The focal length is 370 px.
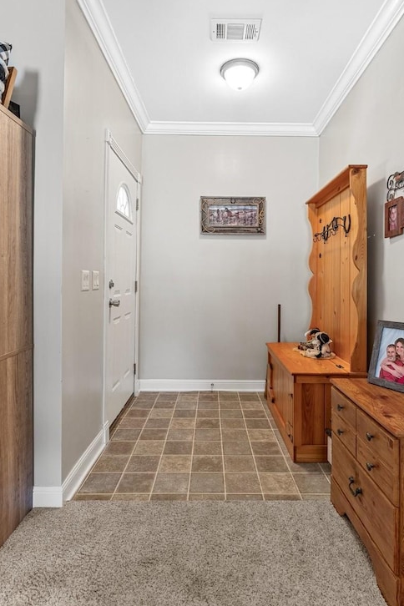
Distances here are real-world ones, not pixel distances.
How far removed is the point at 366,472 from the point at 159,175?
124 inches

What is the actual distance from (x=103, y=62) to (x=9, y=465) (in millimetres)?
2399

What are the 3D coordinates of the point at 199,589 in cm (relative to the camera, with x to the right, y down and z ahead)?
(-1, 105, 144)

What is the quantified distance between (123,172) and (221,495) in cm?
240

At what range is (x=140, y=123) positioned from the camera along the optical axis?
11.3 ft

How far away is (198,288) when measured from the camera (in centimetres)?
375

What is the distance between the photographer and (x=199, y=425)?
2.96 meters

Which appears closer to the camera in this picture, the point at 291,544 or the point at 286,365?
the point at 291,544

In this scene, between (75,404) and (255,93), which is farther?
(255,93)

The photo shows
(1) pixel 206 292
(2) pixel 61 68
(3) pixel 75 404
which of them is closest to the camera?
(2) pixel 61 68

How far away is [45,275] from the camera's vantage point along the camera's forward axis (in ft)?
6.00

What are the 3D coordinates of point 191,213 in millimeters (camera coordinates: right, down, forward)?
(-105, -929, 3709)

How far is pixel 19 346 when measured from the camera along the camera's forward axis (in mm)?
1753

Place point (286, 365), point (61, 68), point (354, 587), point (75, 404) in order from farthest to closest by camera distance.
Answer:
point (286, 365) → point (75, 404) → point (61, 68) → point (354, 587)

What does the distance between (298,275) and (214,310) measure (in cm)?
94

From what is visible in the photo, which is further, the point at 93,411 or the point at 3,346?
the point at 93,411

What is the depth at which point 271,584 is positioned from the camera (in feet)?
4.78

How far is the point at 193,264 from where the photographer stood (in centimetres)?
374

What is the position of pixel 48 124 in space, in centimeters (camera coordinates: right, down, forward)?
(-75, -88, 177)

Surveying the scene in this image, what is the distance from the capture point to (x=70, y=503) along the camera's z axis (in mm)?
1956

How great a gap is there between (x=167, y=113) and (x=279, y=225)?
1545 mm

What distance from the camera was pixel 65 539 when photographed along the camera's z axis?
1.70m

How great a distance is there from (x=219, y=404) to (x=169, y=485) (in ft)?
4.36
